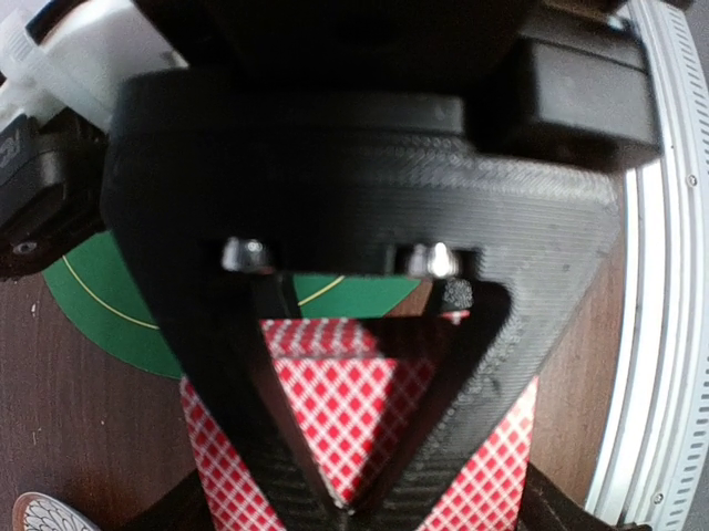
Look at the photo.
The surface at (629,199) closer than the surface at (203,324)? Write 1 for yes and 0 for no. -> 0
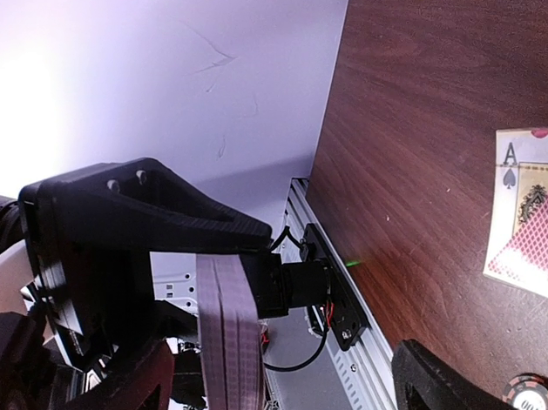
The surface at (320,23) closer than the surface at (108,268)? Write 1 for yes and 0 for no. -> 0
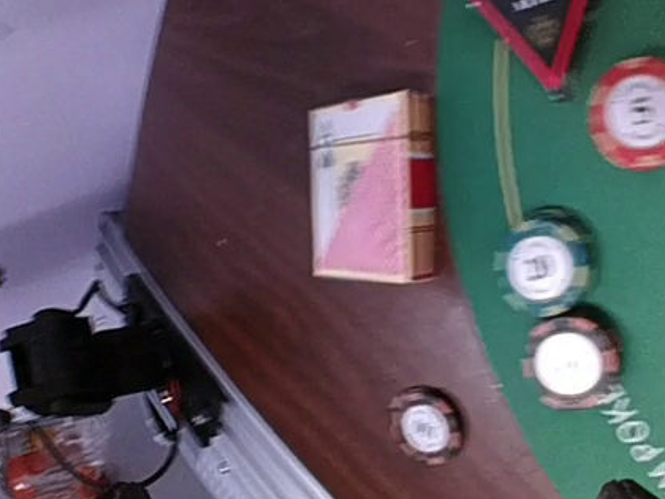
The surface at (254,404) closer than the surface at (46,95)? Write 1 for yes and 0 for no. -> 1
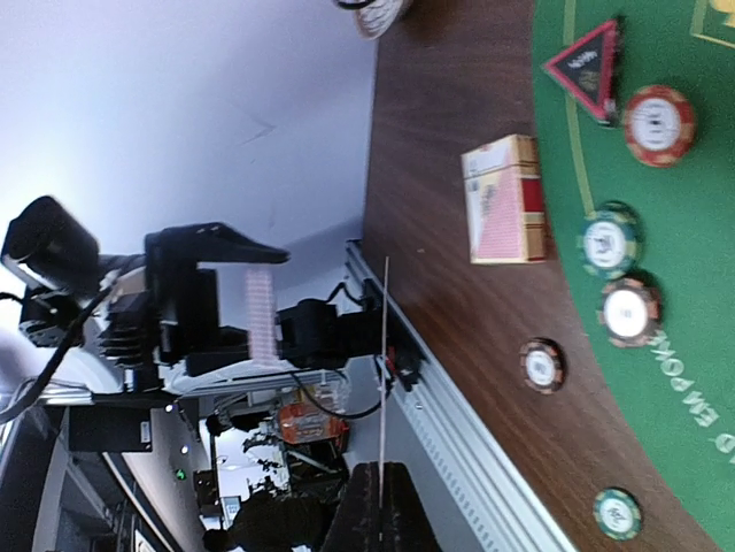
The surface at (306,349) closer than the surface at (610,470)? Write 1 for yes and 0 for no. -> 0
